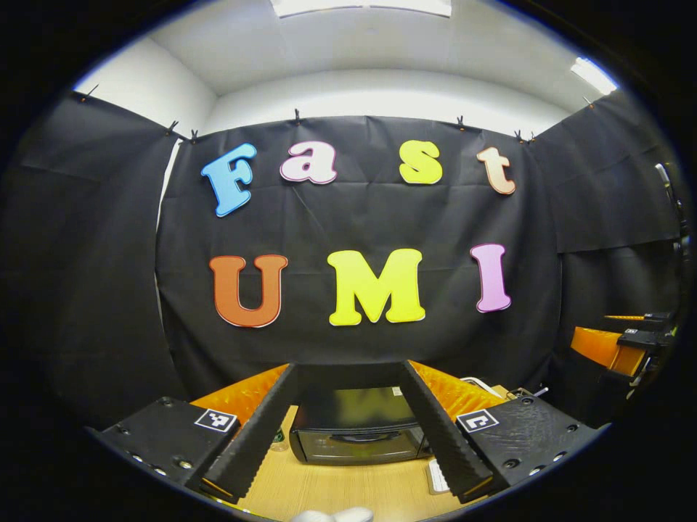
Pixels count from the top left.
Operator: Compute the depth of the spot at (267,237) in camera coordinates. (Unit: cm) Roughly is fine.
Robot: Approx. 80 centimetres
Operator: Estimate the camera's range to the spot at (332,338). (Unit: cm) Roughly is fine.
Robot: Approx. 74 centimetres
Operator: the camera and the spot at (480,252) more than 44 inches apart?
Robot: No
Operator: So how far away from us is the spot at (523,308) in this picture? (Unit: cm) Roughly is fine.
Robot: Approx. 71 centimetres
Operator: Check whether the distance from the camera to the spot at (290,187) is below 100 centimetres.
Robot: Yes
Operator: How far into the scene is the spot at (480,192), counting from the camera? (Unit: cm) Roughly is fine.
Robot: Approx. 81 centimetres
